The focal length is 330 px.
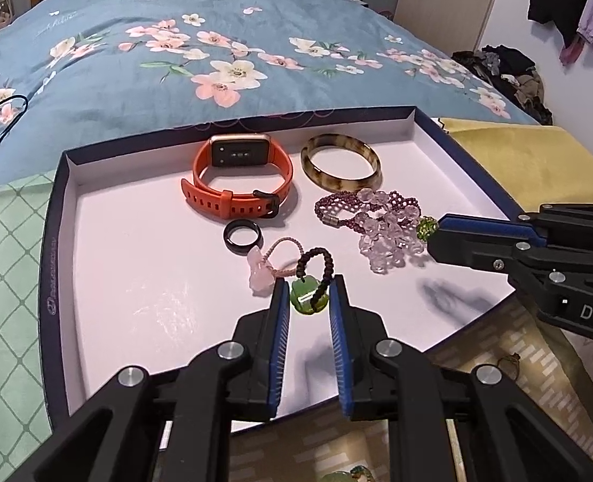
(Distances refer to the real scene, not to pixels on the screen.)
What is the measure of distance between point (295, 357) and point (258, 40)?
73.4 centimetres

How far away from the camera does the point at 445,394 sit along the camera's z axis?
0.068 m

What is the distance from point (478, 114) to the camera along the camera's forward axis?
1.831ft

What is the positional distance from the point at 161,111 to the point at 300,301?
1.148 ft

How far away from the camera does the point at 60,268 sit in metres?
0.143

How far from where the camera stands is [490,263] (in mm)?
131

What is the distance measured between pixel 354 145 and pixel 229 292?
0.527 ft

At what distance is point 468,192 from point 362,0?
97.21 inches

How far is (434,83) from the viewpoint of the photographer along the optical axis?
2.059ft

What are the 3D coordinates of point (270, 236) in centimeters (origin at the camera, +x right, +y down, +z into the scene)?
(-1.5, -0.3, 19.6)

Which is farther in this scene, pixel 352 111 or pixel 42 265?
pixel 352 111

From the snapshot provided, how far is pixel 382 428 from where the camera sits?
135 mm

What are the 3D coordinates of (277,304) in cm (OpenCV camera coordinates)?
(-0.6, 2.1, 10.6)

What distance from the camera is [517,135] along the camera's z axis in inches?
13.27

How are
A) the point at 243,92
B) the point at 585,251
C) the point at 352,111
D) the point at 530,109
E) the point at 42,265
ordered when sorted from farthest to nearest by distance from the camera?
the point at 530,109 → the point at 243,92 → the point at 352,111 → the point at 42,265 → the point at 585,251

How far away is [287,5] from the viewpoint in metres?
0.913

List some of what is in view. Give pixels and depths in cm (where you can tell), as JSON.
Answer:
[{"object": "green pendant", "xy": [303, 295], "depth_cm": 12.3}, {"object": "brown bangle", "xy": [339, 167]}, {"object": "orange watch", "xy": [239, 179], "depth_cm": 22.2}, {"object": "floral bed", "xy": [197, 45], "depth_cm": 50.5}, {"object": "shallow white tray", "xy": [133, 285], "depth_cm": 16.2}, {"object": "black ring", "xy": [241, 237]}]

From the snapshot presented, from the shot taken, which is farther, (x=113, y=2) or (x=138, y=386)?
(x=113, y=2)
